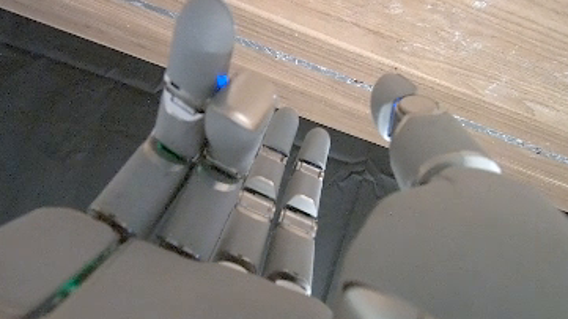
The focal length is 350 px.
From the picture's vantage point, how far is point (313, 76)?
0.443 metres

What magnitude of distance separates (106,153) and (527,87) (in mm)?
600

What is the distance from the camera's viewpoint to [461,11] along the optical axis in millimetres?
246

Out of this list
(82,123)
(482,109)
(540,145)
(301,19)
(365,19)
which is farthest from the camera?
(82,123)

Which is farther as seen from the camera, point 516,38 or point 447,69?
point 447,69

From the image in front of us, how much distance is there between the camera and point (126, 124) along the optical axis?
0.614 meters

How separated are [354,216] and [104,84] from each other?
51.0 centimetres

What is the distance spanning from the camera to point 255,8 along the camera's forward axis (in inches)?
12.76

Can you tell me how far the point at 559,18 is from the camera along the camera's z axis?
226 mm

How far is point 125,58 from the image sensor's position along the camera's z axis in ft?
2.007

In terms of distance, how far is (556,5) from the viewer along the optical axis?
8.53 inches

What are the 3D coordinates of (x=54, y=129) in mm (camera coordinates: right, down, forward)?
(-408, -48, 601)

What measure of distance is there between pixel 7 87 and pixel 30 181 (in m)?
0.160

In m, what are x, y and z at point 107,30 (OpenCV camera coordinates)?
(-0.264, -0.177, 0.519)

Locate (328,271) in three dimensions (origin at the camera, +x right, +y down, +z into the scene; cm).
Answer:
(8.2, 19.8, 66.8)

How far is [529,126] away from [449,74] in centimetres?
13.1

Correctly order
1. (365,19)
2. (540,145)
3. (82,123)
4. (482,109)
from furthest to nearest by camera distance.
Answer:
(82,123) > (540,145) > (482,109) > (365,19)

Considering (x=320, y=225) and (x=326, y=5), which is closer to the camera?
(x=326, y=5)

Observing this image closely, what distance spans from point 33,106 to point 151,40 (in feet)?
0.937

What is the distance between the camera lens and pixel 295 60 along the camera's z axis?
41.5 centimetres

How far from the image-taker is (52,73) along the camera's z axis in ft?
1.987

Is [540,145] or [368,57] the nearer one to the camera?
[368,57]

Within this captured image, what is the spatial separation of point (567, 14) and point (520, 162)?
1.170 ft
